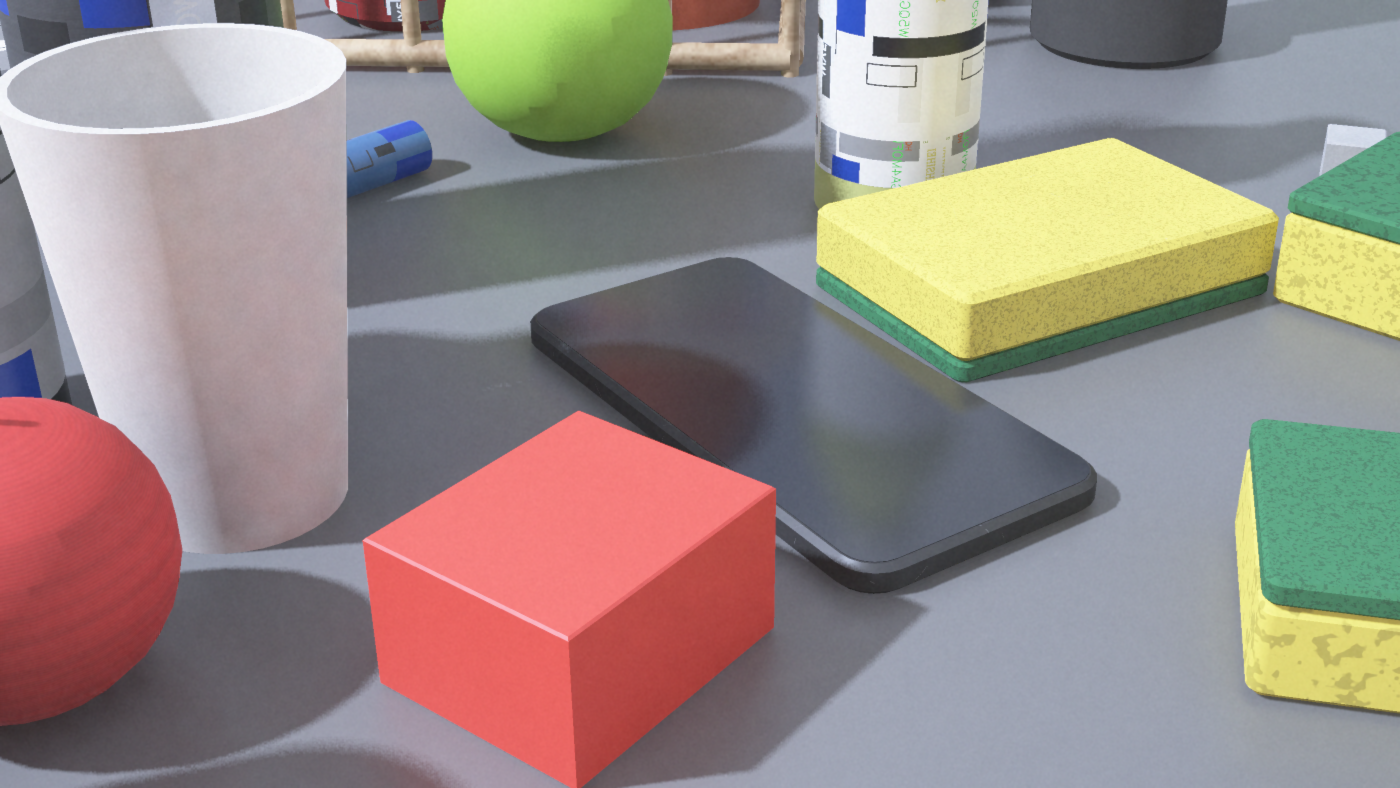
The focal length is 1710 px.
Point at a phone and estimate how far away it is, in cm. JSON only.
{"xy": [816, 420], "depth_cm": 42.8}
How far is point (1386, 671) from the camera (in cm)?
33.4
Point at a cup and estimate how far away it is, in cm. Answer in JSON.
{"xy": [201, 259], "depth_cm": 35.0}
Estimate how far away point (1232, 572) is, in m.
0.38
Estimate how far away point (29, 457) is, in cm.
31.8
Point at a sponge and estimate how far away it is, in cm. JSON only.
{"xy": [1042, 255], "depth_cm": 47.1}
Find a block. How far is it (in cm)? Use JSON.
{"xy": [573, 592], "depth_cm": 31.7}
